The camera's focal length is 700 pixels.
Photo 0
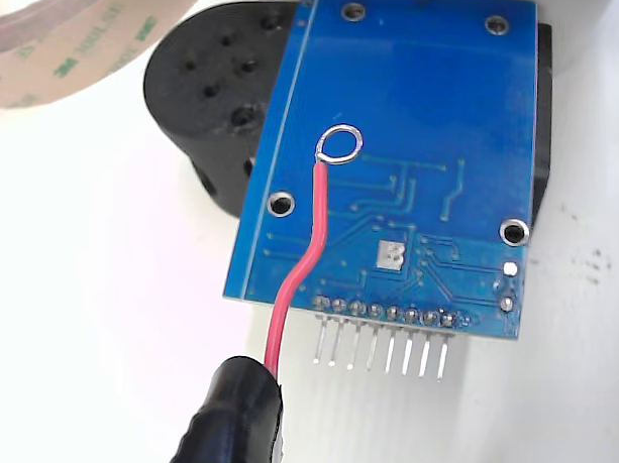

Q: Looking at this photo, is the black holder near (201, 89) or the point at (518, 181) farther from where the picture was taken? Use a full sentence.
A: Of the black holder near (201, 89) and the point at (518, 181), the more remote from the camera is the black holder near (201, 89).
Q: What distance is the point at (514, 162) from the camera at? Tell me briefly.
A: The point at (514, 162) is at a depth of 21.3 cm.
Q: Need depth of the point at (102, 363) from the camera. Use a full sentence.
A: The point at (102, 363) lies at roughly 29.7 cm from the camera.
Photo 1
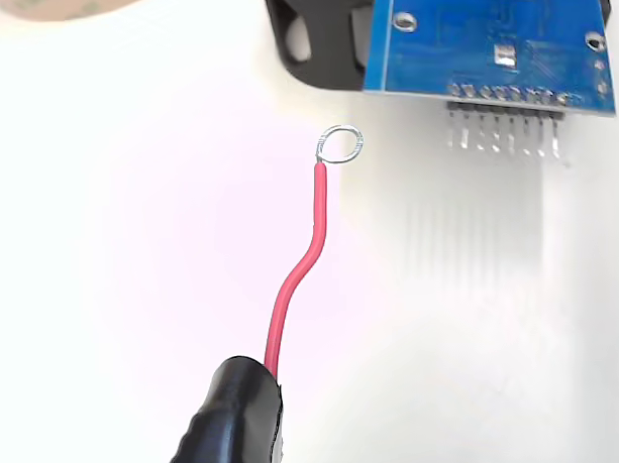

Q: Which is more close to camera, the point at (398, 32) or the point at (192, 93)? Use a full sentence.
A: In the comparison between the point at (398, 32) and the point at (192, 93), the closer to the camera is the point at (398, 32).
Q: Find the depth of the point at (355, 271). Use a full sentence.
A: From where the picture was taken, the point at (355, 271) is about 28.6 cm away.
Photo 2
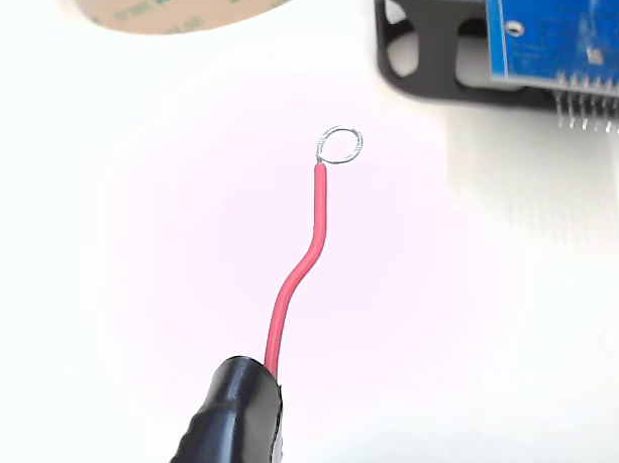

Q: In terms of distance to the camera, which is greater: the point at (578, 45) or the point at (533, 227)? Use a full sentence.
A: Of the point at (578, 45) and the point at (533, 227), the one farther from the camera is the point at (533, 227).
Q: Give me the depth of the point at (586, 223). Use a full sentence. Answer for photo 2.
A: Judging by eye, the point at (586, 223) is 31.5 cm from the camera.
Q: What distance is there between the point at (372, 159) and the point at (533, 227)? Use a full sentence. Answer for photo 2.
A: The real-world distance between the point at (372, 159) and the point at (533, 227) is approximately 8.8 cm.
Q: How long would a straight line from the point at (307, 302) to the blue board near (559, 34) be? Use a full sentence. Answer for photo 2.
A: The blue board near (559, 34) lies at a distance from the point at (307, 302) of about 16.6 cm.
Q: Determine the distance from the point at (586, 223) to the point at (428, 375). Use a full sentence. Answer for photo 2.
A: The real-world distance between the point at (586, 223) and the point at (428, 375) is approximately 11.0 cm.
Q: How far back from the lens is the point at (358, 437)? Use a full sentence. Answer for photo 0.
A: The picture puts the point at (358, 437) at a depth of 26.4 cm.
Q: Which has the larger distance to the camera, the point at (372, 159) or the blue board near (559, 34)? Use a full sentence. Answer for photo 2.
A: Of the point at (372, 159) and the blue board near (559, 34), the one with the larger depth is the point at (372, 159).
